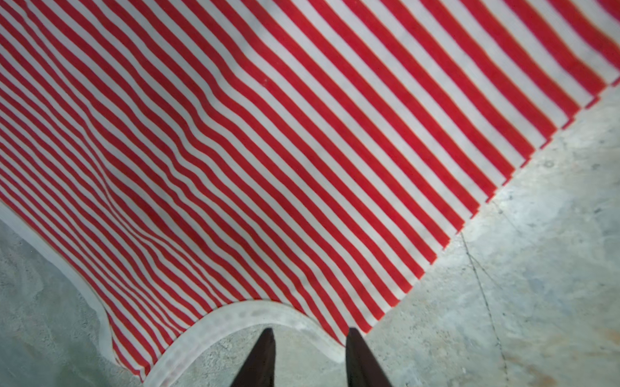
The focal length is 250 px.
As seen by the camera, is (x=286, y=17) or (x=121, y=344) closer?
(x=286, y=17)

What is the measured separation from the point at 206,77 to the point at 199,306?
0.457ft

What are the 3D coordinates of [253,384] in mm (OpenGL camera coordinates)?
(-15, -47, -65)

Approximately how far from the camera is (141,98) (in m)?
0.140

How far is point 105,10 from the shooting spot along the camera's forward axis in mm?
132

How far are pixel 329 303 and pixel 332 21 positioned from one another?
0.453 feet

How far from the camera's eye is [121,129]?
14.8 centimetres

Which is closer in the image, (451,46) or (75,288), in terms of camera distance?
(451,46)

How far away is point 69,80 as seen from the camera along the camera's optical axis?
147 millimetres

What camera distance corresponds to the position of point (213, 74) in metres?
0.128

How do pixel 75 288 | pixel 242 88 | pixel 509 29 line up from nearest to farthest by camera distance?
1. pixel 509 29
2. pixel 242 88
3. pixel 75 288

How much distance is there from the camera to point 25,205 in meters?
0.184

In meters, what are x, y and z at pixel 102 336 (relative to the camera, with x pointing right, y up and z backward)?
(-0.174, -0.113, -0.205)

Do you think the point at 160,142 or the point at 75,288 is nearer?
the point at 160,142

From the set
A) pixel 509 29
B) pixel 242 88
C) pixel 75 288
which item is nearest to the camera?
pixel 509 29

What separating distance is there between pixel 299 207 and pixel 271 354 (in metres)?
0.070

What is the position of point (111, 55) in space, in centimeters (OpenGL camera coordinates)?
(-11.0, 7.2, -13.8)

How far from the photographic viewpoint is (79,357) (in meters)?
0.221

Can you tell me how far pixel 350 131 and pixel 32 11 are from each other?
0.623 feet

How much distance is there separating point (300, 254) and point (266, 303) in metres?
0.042

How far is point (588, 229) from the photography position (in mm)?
108

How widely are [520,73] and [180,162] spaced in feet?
0.557

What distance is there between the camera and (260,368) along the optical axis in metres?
0.070
